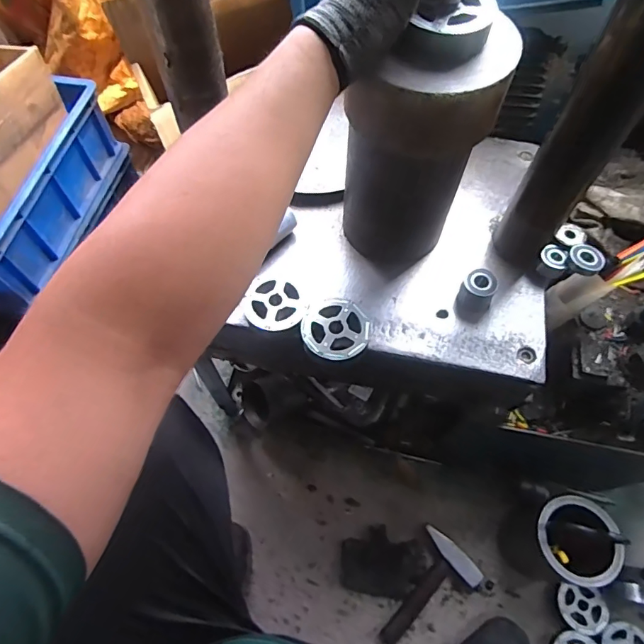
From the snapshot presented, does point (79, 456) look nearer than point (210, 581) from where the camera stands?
Yes

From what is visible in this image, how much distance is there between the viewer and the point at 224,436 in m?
0.940

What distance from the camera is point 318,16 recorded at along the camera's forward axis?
1.035ft

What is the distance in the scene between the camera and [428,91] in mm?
366

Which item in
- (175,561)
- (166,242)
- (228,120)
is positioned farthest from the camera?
(175,561)

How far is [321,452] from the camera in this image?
0.948 m

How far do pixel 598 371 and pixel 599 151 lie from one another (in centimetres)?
30.5

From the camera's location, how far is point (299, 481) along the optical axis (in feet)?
2.994

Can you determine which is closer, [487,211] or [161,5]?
[161,5]

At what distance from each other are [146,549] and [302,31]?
1.461 feet

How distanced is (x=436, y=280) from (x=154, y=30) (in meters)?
0.414

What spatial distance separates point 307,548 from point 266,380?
1.017 ft

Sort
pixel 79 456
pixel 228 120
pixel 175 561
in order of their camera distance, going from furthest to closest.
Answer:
pixel 175 561, pixel 228 120, pixel 79 456

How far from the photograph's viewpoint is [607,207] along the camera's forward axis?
27.30 inches

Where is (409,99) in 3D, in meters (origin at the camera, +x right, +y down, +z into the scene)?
(0.072, -0.183, 0.374)

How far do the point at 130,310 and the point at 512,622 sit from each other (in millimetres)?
846

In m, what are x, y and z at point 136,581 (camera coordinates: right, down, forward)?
(-0.166, 0.230, 0.410)

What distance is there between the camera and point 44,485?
0.657 feet

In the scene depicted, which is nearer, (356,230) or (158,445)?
(158,445)

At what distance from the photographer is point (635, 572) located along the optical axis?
783 millimetres

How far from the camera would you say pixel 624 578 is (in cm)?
77.9

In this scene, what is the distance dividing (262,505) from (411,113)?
2.474 feet

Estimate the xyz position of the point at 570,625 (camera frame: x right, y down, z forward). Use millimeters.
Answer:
(409, 499, 789)
